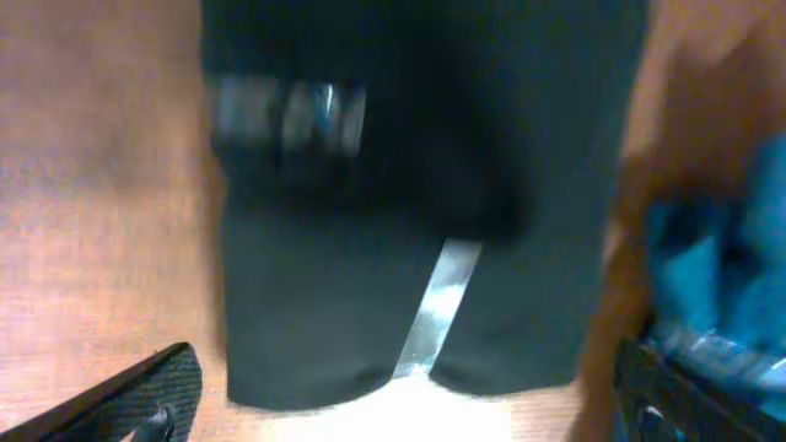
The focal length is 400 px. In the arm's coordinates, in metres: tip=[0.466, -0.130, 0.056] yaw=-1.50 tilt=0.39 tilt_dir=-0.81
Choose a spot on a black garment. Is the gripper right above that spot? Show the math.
Black garment: at (495, 79)
Where the gripper would land: (340, 282)
Offset right in the picture: about 0.056 m
Offset up in the picture: about 0.076 m
Picture right, in the arm's axes = (cos(yaw), sin(yaw)) = (cos(-1.50), sin(-1.50)) = (0.071, -0.997)
Picture up, in the arm's axes = (-sin(yaw), cos(yaw)) = (0.997, 0.071)
Move = offset right * picture right + offset up * picture up = 0.056 * (0.071, -0.997) + 0.076 * (0.997, 0.071) = (0.080, -0.050) m
Goal = tip + move = (0.466, -0.130) + (0.080, -0.050) = (0.546, -0.180) m
Distance to move = sqrt(0.080^2 + (-0.050)^2) = 0.094 m
Lined up (within 0.02 m)? 0.094 >= 0.02, so no
